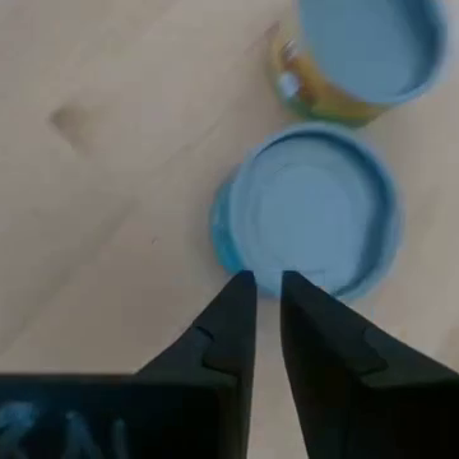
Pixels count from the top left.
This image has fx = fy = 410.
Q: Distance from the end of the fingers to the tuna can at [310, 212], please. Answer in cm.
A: about 4.8cm
